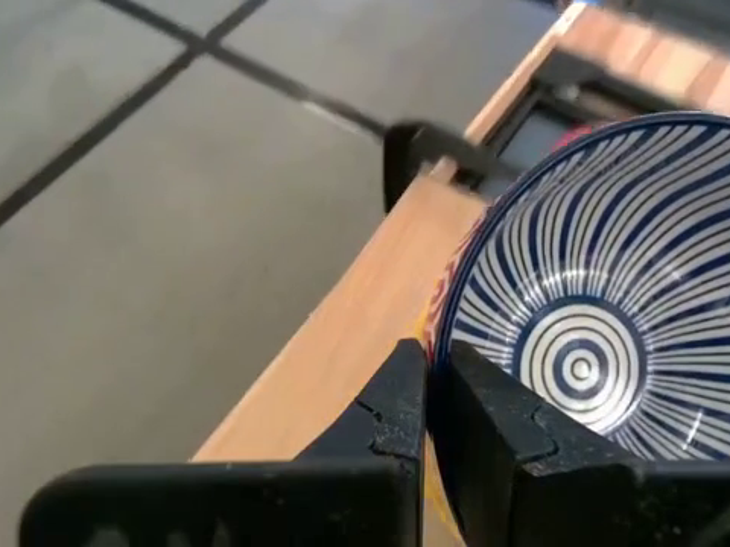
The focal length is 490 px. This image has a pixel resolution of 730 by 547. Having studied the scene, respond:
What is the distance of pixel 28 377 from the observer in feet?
3.443

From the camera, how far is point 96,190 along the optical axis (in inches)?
51.76

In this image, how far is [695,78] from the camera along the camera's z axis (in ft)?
1.540

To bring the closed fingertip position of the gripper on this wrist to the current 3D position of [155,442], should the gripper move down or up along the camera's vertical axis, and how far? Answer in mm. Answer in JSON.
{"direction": "down", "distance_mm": 312}

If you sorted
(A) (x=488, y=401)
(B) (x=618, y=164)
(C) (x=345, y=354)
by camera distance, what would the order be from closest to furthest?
1. (A) (x=488, y=401)
2. (B) (x=618, y=164)
3. (C) (x=345, y=354)

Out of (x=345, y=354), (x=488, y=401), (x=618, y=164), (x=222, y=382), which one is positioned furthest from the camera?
(x=222, y=382)

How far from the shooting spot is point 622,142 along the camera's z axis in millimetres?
121

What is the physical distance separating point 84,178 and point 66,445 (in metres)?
0.713

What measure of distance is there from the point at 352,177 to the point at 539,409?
1261 millimetres

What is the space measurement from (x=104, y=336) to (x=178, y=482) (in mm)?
1196

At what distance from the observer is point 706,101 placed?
451 millimetres

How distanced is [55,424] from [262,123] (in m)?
0.897

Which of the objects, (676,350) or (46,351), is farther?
(46,351)

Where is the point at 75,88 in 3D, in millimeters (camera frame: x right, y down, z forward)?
(-856, -547, 1494)

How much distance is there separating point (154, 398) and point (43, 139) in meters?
0.852

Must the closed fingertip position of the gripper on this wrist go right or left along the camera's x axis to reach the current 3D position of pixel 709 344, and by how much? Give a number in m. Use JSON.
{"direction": "right", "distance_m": 0.082}

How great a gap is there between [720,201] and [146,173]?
140.5cm

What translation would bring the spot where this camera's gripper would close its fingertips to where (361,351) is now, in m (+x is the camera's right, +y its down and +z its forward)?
(-0.018, 0.033, 0.225)

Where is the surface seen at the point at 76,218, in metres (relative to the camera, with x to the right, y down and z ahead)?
(-0.723, -0.140, 1.269)

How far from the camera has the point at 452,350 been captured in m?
0.098

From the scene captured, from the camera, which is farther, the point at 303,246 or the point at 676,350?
the point at 303,246

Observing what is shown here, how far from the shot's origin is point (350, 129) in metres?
1.388

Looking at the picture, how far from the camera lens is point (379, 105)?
143.5 centimetres

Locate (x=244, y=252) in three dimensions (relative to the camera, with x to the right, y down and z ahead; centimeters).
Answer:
(-28.6, -4.9, 119.0)

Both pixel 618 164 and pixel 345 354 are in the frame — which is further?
pixel 345 354

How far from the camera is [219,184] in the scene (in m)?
1.301

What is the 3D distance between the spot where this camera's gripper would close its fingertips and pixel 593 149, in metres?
0.067
